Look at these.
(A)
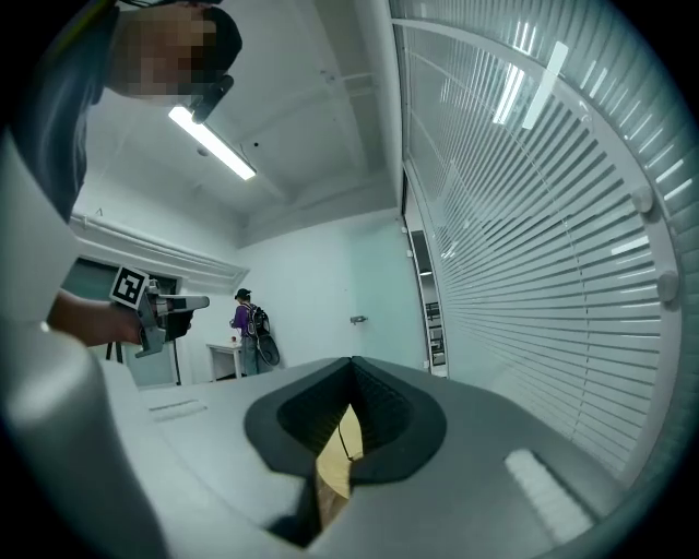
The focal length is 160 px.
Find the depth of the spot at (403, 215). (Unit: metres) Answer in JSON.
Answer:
{"answer_m": 2.07}
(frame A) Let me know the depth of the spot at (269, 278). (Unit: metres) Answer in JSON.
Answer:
{"answer_m": 2.54}
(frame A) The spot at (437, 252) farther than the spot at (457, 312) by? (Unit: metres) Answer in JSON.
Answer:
{"answer_m": 0.18}
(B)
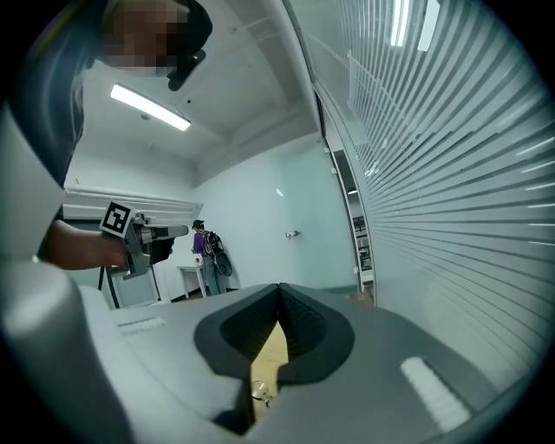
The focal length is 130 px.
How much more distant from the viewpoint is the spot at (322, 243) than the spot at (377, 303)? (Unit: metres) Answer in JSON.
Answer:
{"answer_m": 1.01}
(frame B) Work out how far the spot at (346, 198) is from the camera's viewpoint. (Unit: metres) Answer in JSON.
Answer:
{"answer_m": 1.57}
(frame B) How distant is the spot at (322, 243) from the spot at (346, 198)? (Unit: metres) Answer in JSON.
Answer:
{"answer_m": 0.68}
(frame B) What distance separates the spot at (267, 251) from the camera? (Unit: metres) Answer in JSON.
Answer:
{"answer_m": 2.04}
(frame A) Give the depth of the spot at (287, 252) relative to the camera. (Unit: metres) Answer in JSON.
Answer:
{"answer_m": 2.52}
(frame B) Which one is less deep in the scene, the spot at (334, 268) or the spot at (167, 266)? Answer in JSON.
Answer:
{"answer": "spot at (334, 268)"}
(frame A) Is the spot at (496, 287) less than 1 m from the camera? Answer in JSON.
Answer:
{"answer": true}
